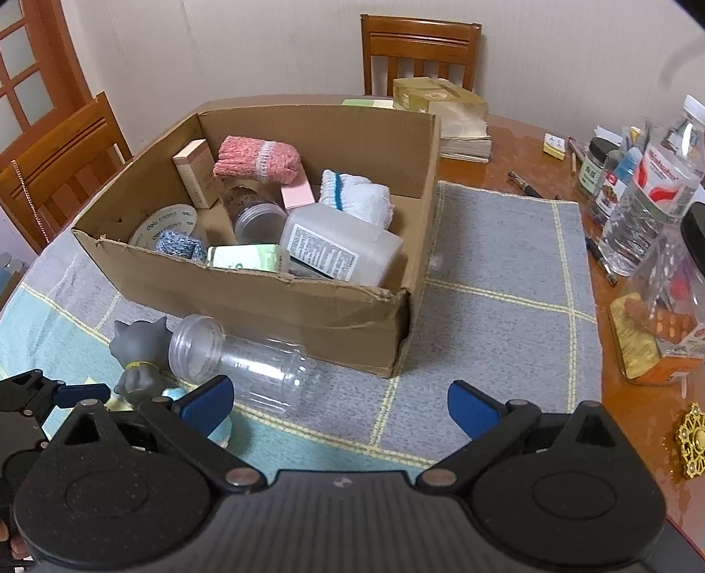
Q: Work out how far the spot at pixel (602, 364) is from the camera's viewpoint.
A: Its depth is about 22.6 centimeters.
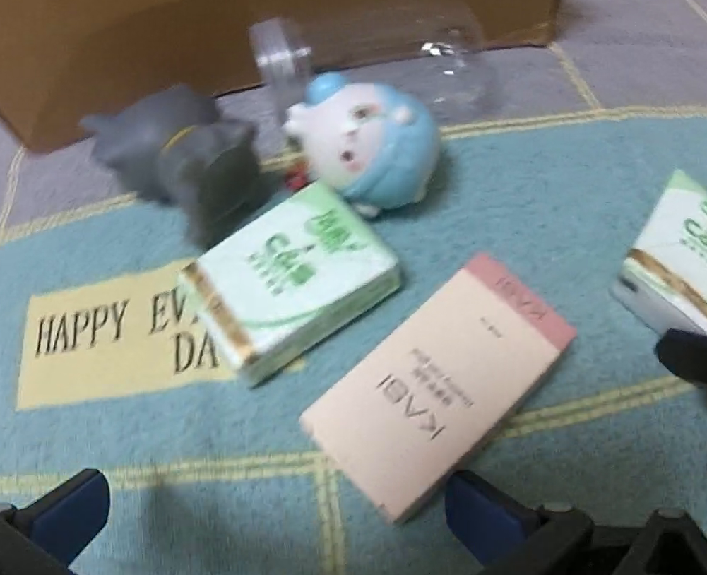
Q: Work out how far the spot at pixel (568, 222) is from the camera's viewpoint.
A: Its depth is about 19.5 centimeters.
